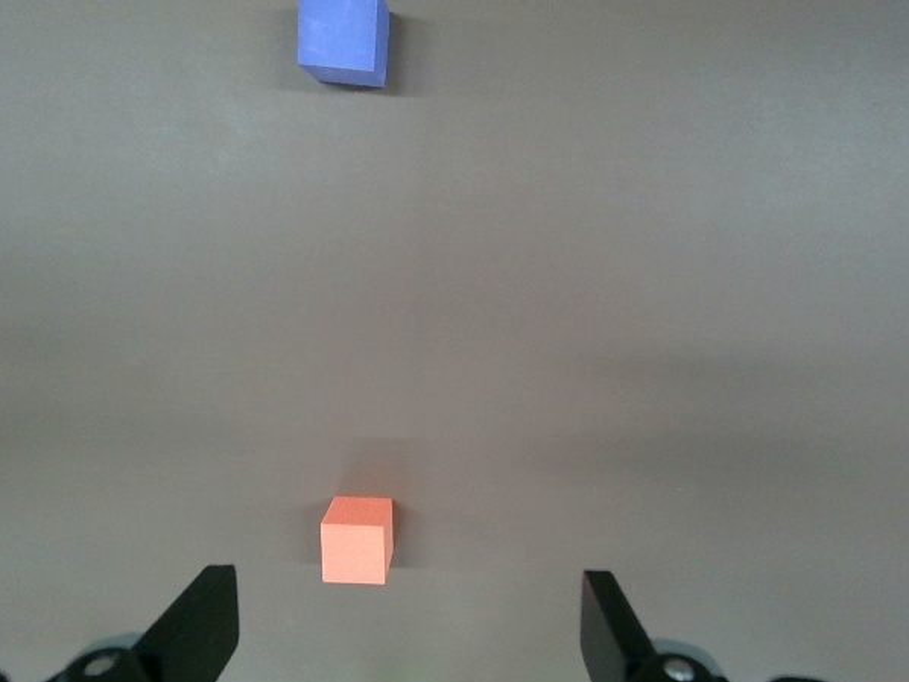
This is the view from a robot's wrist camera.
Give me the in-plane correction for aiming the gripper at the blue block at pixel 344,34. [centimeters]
In the wrist camera view, aligning the jaws with the blue block at pixel 344,34 takes a move of 6.8 centimeters left and 27.5 centimeters up.
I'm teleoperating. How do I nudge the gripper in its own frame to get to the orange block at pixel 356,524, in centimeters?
The TCP reaches the orange block at pixel 356,524 after a tool-frame translation of 7.8 centimeters left, 13.5 centimeters down and 38.1 centimeters forward.
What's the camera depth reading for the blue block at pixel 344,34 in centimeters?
The estimated depth of the blue block at pixel 344,34 from the camera is 43.7 centimeters.
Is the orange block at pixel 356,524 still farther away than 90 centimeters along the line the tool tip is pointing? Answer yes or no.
No
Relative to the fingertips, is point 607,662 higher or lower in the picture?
In the picture, point 607,662 appears lower than the fingertips.
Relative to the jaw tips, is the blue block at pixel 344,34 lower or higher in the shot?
In the shot, the blue block at pixel 344,34 appears higher than the jaw tips.
